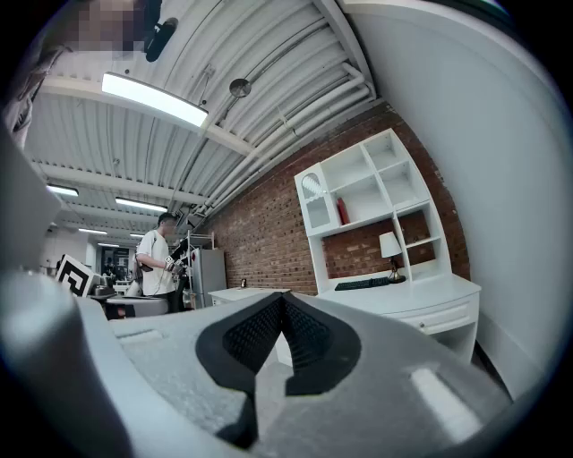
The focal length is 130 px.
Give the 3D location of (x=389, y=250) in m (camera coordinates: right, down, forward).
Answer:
(0.781, 0.173, 0.839)

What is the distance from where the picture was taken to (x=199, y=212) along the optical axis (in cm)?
302.4

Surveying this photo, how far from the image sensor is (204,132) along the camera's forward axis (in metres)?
1.370

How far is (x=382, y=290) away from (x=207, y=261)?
104.74 inches

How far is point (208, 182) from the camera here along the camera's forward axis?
2636mm

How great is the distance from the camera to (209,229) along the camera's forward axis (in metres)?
3.389

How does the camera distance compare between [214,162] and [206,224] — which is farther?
[206,224]

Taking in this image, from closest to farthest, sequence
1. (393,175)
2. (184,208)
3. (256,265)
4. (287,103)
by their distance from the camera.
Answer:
(393,175)
(287,103)
(256,265)
(184,208)

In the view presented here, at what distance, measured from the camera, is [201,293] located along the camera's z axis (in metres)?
2.072

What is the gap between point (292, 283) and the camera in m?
1.612

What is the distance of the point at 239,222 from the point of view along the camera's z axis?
2.490 metres

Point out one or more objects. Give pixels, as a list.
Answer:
- person (159, 261)

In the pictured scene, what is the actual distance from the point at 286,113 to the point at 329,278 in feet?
6.885

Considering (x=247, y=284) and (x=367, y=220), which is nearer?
(x=367, y=220)

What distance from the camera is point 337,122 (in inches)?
54.26

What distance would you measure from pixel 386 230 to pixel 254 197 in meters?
1.946

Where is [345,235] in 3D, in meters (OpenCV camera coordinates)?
(0.616, 0.083, 1.282)

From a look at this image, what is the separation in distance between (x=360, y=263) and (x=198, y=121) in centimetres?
218.8
